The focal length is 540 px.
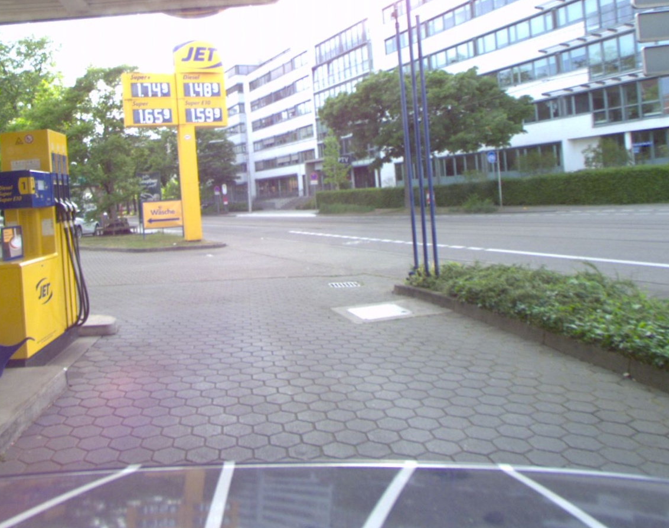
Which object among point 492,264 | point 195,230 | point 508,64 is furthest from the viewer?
point 508,64

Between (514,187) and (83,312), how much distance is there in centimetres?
3208

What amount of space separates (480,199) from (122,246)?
24330 mm

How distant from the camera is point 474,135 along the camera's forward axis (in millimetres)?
31038

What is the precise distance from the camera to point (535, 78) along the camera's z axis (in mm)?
41151

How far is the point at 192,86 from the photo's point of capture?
1955cm

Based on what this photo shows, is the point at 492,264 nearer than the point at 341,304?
No

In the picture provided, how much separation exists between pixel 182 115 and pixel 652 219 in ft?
57.3

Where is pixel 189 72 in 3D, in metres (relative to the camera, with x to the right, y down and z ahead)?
(-5.56, -7.32, 19.31)

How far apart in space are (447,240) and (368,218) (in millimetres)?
14713

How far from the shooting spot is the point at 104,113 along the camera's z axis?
2411cm

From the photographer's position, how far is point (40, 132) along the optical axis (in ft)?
75.6

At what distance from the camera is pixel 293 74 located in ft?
225

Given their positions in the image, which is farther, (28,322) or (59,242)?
(59,242)

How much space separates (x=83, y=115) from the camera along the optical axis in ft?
79.0

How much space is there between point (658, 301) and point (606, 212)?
62.9 ft

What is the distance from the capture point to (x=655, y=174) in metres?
28.2

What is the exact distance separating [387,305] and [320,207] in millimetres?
44559

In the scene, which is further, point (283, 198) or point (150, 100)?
point (283, 198)

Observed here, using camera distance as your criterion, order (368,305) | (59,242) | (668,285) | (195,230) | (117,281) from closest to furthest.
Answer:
(59,242)
(368,305)
(668,285)
(117,281)
(195,230)

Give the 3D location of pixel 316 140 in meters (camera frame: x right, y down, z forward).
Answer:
(-2.57, -15.40, 66.23)

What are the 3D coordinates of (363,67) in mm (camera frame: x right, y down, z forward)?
(2799, -20657, 55881)

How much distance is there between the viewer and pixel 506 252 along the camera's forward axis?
15.1 meters
